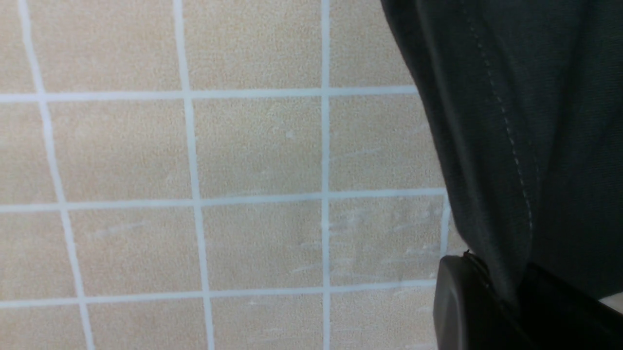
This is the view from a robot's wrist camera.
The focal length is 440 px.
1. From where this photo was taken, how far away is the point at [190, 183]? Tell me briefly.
I'd estimate 160 millimetres.
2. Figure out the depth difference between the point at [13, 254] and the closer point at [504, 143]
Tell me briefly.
Just about 29 millimetres.
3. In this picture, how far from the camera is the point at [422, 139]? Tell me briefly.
It's about 164 millimetres away.
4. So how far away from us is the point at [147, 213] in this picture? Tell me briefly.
It's 163 millimetres away.
